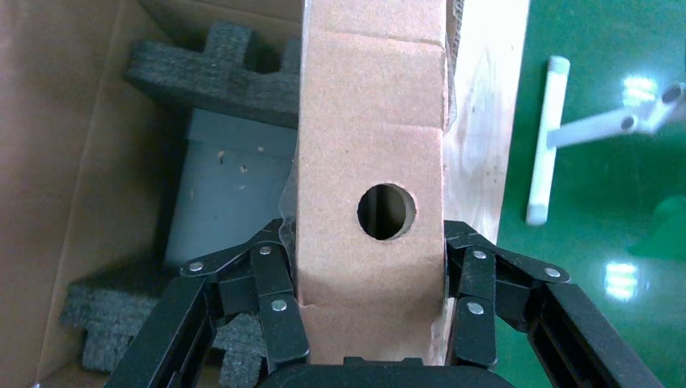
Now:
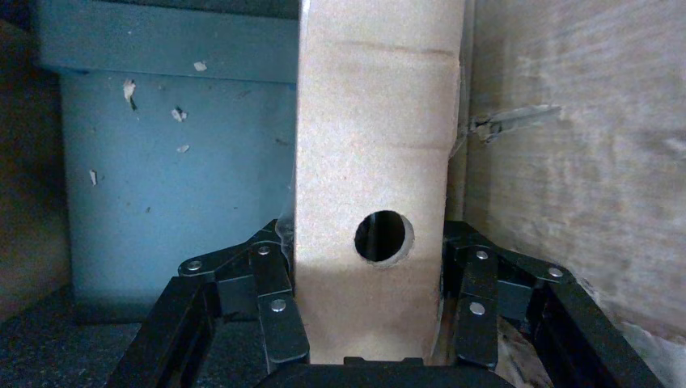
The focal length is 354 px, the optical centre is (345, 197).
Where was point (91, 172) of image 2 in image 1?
[192, 192]
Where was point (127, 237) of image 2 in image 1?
[201, 230]
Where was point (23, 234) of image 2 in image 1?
[149, 220]
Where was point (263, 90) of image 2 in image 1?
[289, 163]
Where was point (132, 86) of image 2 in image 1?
[222, 151]
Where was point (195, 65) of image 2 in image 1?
[258, 148]
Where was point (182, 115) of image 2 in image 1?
[245, 169]
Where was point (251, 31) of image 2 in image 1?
[288, 135]
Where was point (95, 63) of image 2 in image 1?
[210, 140]
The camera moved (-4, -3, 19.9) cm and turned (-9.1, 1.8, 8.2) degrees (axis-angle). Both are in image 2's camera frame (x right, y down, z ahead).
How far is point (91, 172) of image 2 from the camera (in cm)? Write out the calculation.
In image 1: (192, 192)
Lens distortion: small
Without the rotation = (192, 192) rotated by (9.1, -1.8, -8.2) degrees = (174, 158)
Shift in x = 174 - 91 = 83 px
Pixels from centre = 174 - 345 = -171 px
Depth = (focal length × move right - pixels from centre × move ahead) / shift = (354 × (-4) - (-171) × 19.9) / 83 = (-1416 - (-3402.9)) / 83 = 1986.9 / 83 = 23.9 cm
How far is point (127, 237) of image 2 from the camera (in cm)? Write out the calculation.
In image 1: (201, 230)
Lens distortion: small
Without the rotation = (201, 230) rotated by (9.1, -1.8, -8.2) degrees = (191, 195)
Shift in x = 191 - 127 = 64 px
Pixels from centre = 191 - 345 = -154 px
Depth = (focal length × move right - pixels from centre × move ahead) / shift = (354 × (-4) - (-154) × 19.9) / 64 = (-1416 - (-3064.6)) / 64 = 1648.6 / 64 = 25.8 cm
